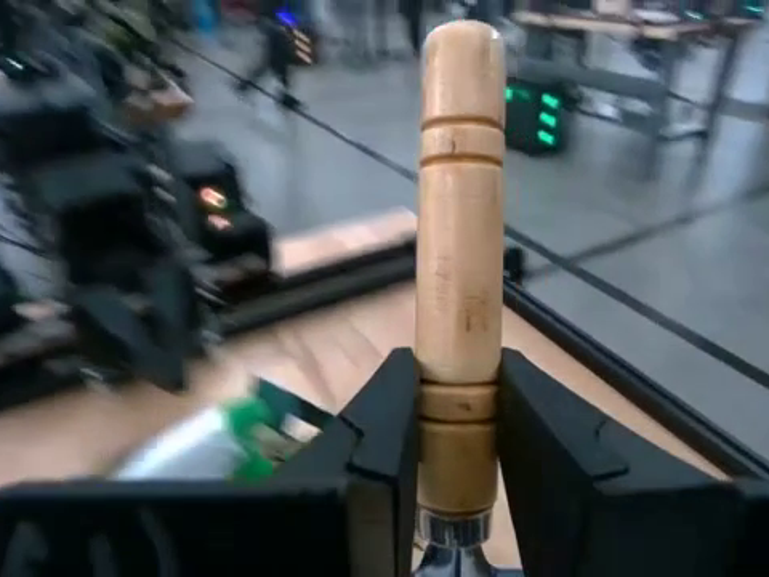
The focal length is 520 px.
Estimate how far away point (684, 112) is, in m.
3.660
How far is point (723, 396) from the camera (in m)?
1.662
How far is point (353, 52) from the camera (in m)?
5.886
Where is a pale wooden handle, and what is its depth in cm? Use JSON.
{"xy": [462, 225], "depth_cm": 9.7}
